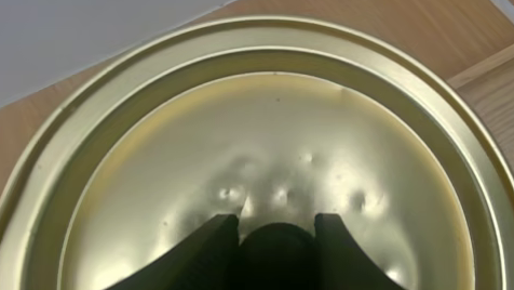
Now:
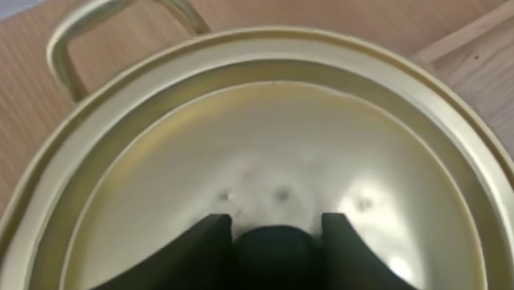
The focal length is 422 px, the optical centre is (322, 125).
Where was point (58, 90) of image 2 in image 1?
hidden
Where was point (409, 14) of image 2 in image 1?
hidden
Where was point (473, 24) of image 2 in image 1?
[455, 77]
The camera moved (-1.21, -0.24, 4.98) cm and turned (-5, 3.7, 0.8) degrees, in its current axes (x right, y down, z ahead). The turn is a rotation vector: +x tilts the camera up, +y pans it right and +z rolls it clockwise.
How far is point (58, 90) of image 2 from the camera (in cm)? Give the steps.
Same point in image 1: hidden, so can't triangulate
Estimated depth: about 22.2 cm
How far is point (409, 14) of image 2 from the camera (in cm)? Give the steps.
Same point in image 1: hidden, so can't triangulate
Estimated depth: about 24.8 cm
